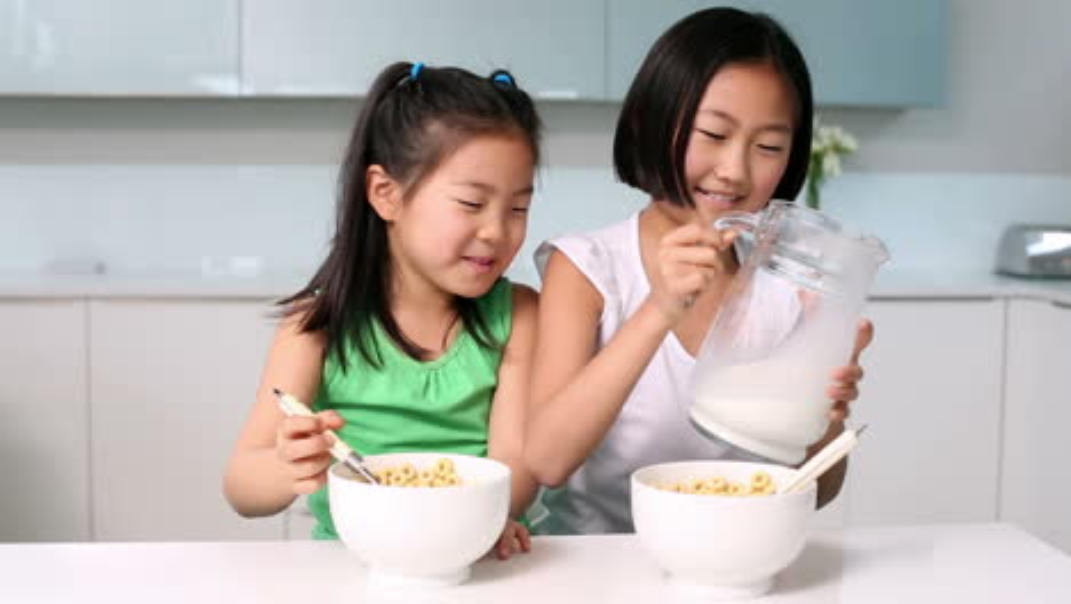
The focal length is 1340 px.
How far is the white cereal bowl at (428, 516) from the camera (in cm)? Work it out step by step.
Endpoints: (330, 515), (508, 515)
Physical size ~ 12.4 cm
Apparent size = 508 - 330 = 178 px
Distance from the camera = focal length * physical size / apparent size = 1340 * 12.4 / 178 = 93.3 cm
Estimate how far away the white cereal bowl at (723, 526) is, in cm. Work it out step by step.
Endpoints: (632, 522), (813, 522)
Physical size ~ 12.5 cm
Apparent size = 813 - 632 = 181 px
Distance from the camera = focal length * physical size / apparent size = 1340 * 12.5 / 181 = 92.5 cm
